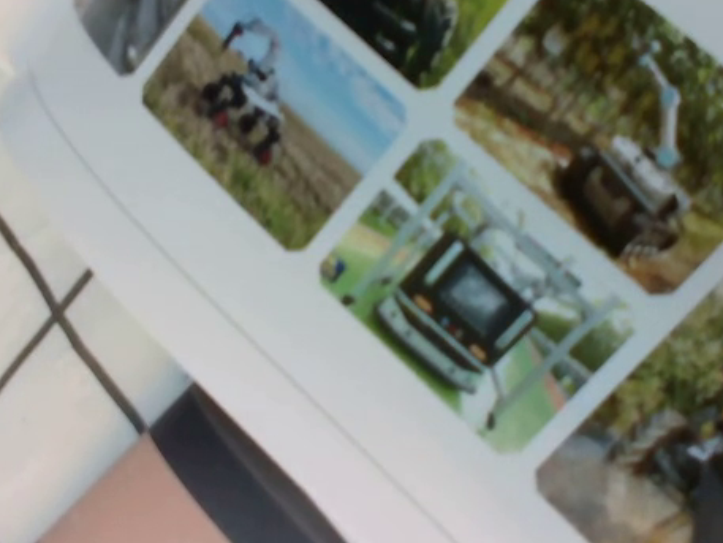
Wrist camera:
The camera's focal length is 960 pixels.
distance from camera to pixel (230, 201):
133 millimeters
pixel (622, 265) distance from viewpoint:
119 millimeters
pixel (423, 53) depth estimate:
126 millimeters
pixel (215, 358) distance from lens:
131 millimeters
which farther pixel (135, 459) vs pixel (688, 406):
pixel (135, 459)
measured depth of pixel (651, 496):
117 millimeters
Distance (pixel (688, 406), pixel (651, 496)):
12 millimeters
